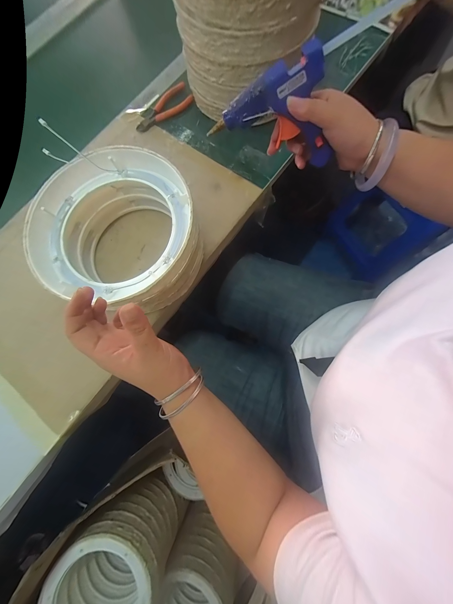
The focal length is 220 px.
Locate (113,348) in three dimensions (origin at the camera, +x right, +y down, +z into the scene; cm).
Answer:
(-10.2, 4.2, 19.8)

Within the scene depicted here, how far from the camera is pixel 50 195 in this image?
0.967 feet

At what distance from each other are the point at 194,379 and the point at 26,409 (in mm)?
281

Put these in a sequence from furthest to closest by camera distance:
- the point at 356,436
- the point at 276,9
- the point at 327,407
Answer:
the point at 276,9 → the point at 327,407 → the point at 356,436

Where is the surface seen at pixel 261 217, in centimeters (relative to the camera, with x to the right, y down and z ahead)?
(6.9, -16.7, 43.7)

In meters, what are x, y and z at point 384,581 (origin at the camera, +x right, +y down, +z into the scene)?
(0.082, 0.145, 0.115)

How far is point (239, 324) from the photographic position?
1.633 feet

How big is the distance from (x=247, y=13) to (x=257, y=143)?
0.478 feet

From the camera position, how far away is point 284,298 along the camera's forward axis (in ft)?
1.411

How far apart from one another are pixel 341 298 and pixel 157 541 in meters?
0.647

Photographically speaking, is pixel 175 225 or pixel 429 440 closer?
pixel 429 440

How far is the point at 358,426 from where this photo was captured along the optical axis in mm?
161

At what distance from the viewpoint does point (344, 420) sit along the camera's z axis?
0.171 metres

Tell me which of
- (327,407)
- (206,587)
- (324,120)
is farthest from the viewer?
(206,587)

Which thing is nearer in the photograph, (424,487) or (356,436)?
(424,487)

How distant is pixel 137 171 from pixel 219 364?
0.337 m

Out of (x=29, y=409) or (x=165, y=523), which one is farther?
(x=165, y=523)

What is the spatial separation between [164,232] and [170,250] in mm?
109

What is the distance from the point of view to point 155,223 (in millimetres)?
374

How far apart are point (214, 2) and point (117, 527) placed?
866 millimetres

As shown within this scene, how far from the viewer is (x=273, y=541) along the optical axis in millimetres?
212

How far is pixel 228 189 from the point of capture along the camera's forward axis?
383 mm

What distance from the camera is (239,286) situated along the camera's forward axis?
17.71 inches
